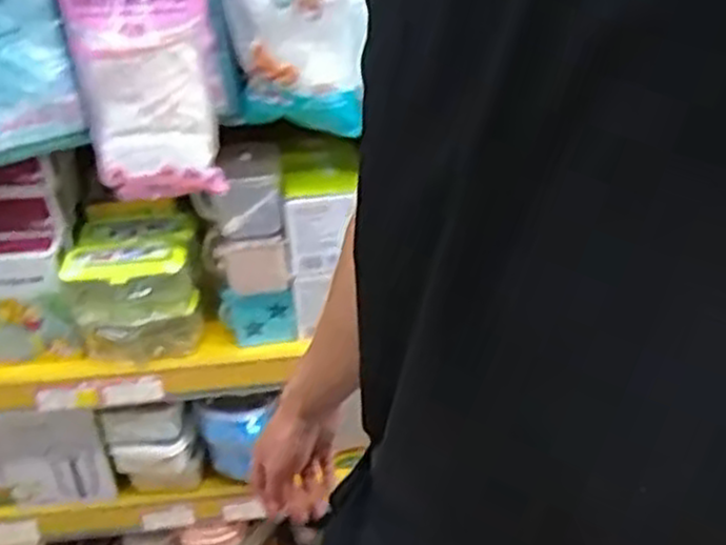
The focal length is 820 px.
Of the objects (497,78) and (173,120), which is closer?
(497,78)

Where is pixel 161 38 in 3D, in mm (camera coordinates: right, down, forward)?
(-233, -266, 957)

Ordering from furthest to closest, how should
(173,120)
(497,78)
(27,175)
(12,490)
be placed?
(12,490), (27,175), (173,120), (497,78)

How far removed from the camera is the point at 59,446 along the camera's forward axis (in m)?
1.240

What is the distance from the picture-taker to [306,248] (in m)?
1.120

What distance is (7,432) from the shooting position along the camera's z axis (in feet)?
3.946

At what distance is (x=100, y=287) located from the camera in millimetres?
1125

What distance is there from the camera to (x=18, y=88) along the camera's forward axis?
3.188 feet

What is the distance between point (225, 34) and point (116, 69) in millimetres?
137

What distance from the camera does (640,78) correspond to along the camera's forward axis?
0.805 ft

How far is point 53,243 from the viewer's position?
3.665 feet

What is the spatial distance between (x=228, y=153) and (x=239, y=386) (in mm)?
359

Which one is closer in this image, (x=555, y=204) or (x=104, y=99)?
(x=555, y=204)

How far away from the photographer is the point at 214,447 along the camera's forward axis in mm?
1299

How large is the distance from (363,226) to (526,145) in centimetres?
12.4

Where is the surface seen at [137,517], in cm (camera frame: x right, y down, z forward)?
(-37.2, 40.2, 129.7)

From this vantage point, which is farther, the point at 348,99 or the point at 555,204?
the point at 348,99

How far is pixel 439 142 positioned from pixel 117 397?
0.966 meters

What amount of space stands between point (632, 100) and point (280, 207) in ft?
2.900

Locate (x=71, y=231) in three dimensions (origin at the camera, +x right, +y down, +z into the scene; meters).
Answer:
(-0.409, -0.055, 1.133)

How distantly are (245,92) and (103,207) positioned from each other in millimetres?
315

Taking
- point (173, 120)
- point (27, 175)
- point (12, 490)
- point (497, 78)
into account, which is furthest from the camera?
point (12, 490)

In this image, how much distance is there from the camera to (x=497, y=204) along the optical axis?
283 mm
